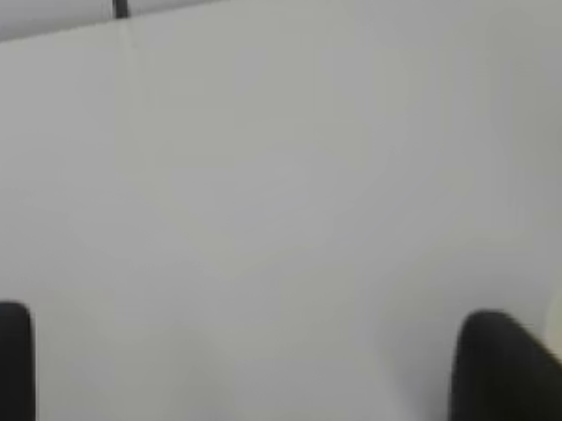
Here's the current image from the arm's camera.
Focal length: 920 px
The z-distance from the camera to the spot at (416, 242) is 38.4 centimetres.
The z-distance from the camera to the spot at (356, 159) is 42.6 centimetres.
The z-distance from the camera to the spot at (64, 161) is 43.1 centimetres.
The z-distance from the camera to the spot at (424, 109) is 45.5 centimetres.
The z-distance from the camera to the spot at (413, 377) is 33.2 centimetres.
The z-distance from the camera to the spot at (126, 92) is 47.5 centimetres.
